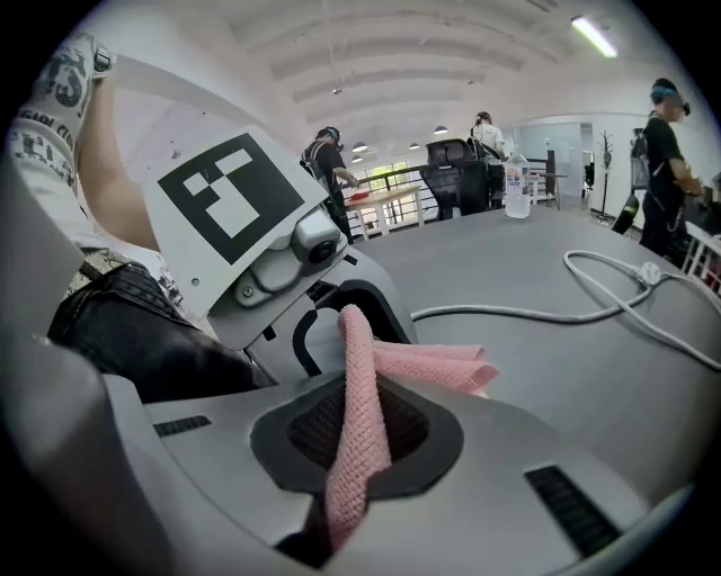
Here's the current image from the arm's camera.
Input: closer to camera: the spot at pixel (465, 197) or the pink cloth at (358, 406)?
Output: The pink cloth at (358, 406) is closer.
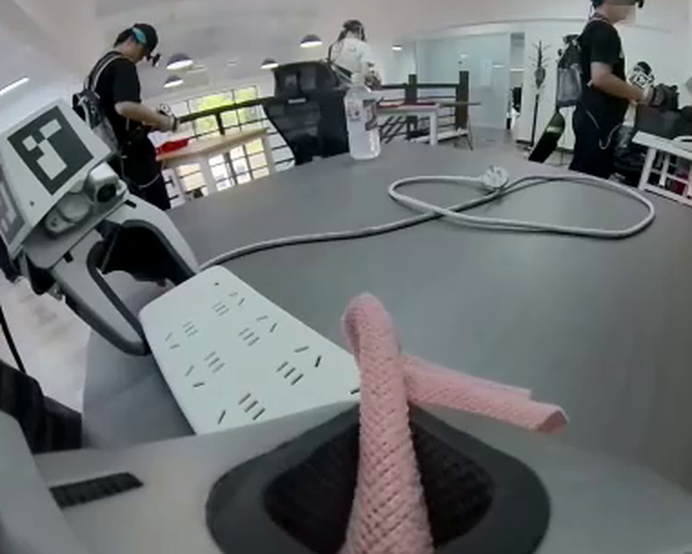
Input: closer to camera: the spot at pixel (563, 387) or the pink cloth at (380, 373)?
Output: The pink cloth at (380, 373) is closer.
